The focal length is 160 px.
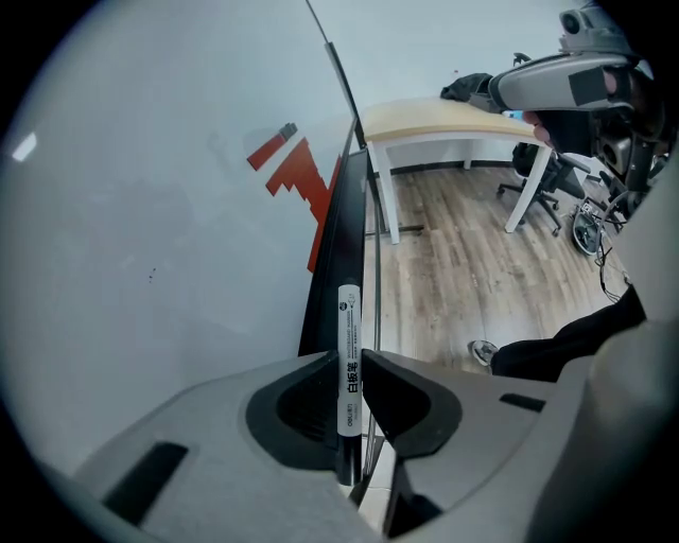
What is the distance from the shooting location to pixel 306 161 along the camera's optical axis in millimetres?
156

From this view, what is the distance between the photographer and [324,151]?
0.20 meters

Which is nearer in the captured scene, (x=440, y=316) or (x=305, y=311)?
(x=305, y=311)

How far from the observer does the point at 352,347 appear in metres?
0.11

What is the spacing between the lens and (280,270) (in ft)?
0.39

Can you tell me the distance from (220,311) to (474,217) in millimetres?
1505

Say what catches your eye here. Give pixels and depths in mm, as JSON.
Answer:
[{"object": "black ledge", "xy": [337, 229], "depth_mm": 183}, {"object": "whiteboard marker", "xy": [347, 318], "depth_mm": 113}]

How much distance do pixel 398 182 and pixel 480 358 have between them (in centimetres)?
160.3

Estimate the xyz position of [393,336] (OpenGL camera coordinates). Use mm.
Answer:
(279, -364, -850)

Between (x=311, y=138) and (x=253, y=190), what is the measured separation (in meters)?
0.14

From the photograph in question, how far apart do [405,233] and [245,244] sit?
1.21 metres

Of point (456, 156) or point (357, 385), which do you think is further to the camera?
point (456, 156)

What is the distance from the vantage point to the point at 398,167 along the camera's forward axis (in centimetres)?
147.4

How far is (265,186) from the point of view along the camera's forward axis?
104 millimetres

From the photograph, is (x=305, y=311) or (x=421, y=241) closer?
(x=305, y=311)

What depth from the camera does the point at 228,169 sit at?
0.07 meters

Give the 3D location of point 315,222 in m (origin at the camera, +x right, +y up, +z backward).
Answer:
(-0.030, 0.055, -0.170)

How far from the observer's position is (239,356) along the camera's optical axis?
78 millimetres
